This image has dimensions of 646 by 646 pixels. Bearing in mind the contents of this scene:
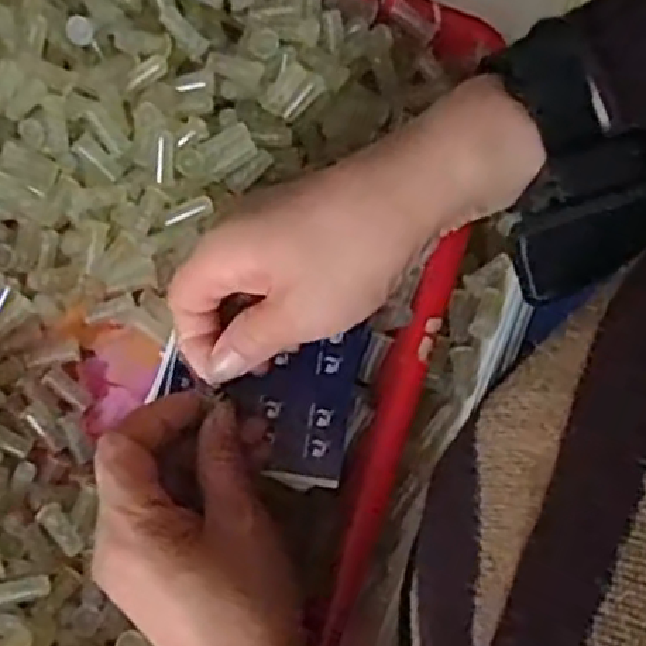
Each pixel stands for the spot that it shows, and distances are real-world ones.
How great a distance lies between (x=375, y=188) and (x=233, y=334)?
84 mm

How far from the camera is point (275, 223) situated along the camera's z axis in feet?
1.006

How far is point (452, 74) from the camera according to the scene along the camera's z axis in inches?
16.41

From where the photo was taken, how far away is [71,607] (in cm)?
36.4

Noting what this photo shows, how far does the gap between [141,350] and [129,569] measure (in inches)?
4.80

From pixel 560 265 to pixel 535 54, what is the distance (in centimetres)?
7.3

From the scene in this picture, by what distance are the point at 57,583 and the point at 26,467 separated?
0.052 meters

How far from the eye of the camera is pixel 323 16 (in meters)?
0.394

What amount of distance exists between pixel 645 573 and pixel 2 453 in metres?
0.278

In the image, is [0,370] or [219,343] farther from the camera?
[0,370]

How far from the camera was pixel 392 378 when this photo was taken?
39.3cm

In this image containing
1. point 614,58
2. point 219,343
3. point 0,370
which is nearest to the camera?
point 614,58

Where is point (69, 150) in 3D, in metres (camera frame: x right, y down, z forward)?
(-0.113, -0.077, 0.386)

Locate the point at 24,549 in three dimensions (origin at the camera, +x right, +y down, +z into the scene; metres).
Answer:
(-0.128, 0.097, 0.364)

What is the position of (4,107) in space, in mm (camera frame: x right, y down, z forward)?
(-140, -94, 381)

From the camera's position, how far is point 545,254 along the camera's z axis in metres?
0.300

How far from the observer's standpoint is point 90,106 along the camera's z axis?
38.5 centimetres

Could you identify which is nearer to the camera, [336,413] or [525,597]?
[525,597]

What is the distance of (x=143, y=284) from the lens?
405 millimetres

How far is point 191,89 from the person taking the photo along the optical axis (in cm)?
38.9

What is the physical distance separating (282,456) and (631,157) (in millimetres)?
190

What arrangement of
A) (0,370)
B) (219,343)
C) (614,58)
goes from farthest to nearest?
(0,370), (219,343), (614,58)
